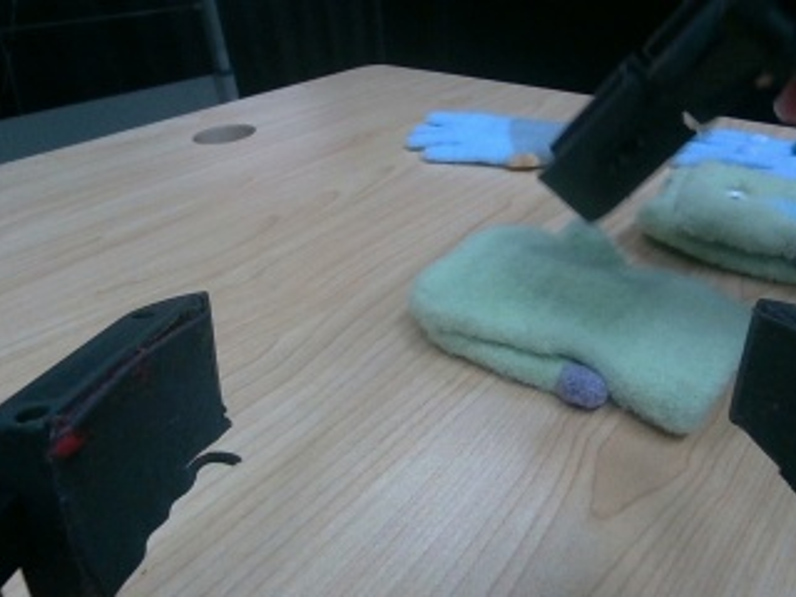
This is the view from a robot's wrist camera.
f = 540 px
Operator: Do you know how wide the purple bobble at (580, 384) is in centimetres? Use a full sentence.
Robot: A grasp on the purple bobble at (580, 384) requires a jaw opening of about 1.6 cm.
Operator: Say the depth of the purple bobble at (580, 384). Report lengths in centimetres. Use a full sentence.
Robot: The purple bobble at (580, 384) has a depth from the camera of 16.9 cm.
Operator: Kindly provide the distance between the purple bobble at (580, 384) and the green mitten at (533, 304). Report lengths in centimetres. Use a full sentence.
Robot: A string stretched from the purple bobble at (580, 384) to the green mitten at (533, 304) would measure 3.2 cm.
